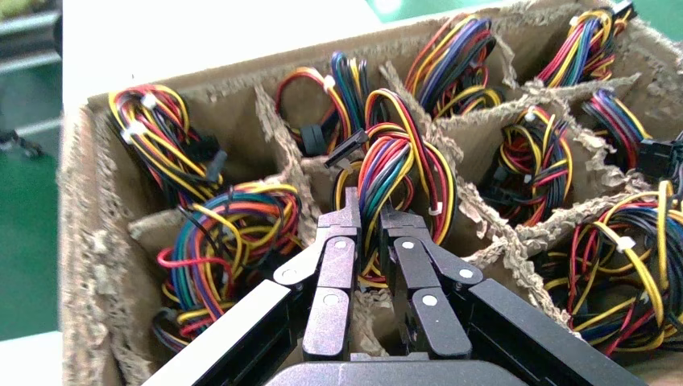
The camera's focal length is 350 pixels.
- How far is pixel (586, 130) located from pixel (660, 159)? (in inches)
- Around 1.7 inches.
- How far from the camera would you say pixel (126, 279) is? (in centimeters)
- That's 16.1 centimeters.
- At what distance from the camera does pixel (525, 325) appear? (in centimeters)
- 7.9 centimeters.
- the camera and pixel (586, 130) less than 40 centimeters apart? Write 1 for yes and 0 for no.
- 1
